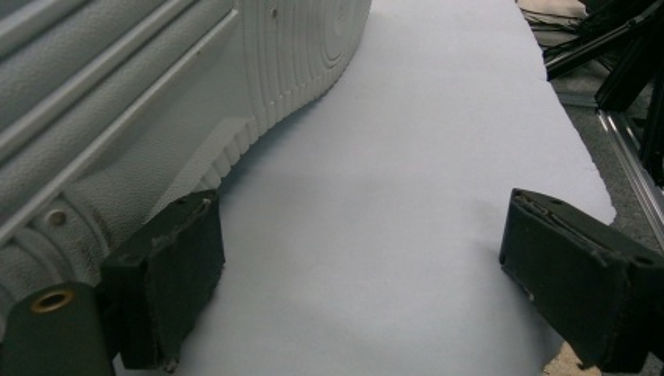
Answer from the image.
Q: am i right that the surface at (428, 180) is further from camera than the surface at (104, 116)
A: yes
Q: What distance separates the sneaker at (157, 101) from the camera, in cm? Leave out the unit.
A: 7.3
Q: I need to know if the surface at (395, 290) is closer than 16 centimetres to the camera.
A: yes
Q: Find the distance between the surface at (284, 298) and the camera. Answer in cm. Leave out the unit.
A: 9.4
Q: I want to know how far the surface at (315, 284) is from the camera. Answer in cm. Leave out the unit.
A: 9.7
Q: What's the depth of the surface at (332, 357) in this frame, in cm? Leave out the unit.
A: 8.5
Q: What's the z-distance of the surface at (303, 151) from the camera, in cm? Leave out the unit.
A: 13.2
